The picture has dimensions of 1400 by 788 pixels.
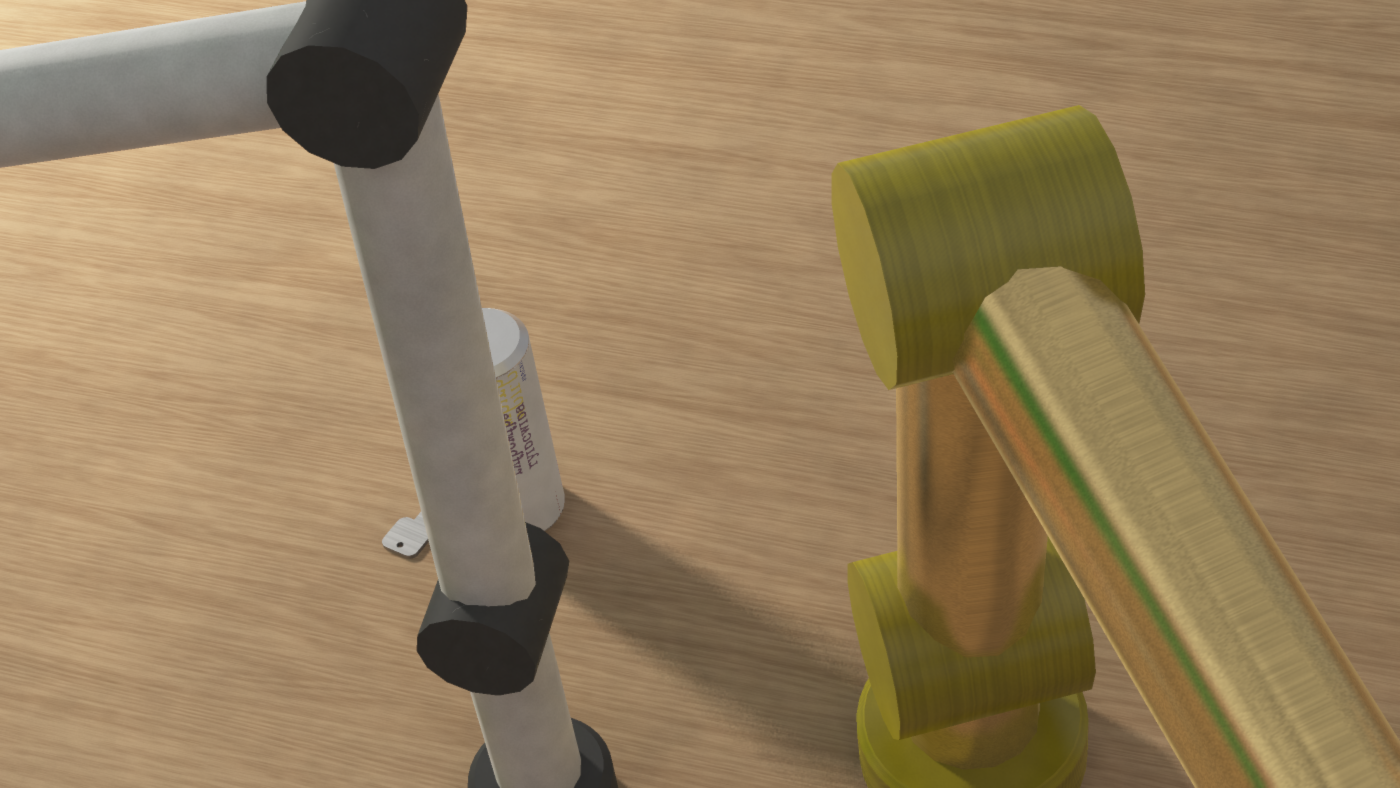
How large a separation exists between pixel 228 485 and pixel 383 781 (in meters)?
0.23

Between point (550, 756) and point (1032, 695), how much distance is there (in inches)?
8.84

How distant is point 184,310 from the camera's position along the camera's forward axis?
1.42 m

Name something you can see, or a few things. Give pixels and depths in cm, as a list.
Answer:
- key (407, 537): 127.0 cm

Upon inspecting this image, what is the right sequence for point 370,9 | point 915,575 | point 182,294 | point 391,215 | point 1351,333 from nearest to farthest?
point 370,9 → point 391,215 → point 915,575 → point 1351,333 → point 182,294

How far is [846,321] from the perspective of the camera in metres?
1.35

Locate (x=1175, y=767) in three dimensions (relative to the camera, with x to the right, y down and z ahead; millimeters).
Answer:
(230, 181, 1123)

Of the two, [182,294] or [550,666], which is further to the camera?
[182,294]

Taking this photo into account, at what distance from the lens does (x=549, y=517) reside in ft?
4.13

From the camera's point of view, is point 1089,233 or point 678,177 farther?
point 678,177

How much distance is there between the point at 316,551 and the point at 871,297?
53.0 centimetres

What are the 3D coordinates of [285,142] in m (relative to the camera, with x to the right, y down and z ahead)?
(-0.271, -0.164, 1.519)

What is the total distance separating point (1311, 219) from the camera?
137.1 centimetres

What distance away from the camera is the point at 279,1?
1626 millimetres

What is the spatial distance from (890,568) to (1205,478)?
0.28 m

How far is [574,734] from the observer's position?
110.4cm

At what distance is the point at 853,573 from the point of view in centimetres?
106.2

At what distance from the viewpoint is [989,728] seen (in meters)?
1.07
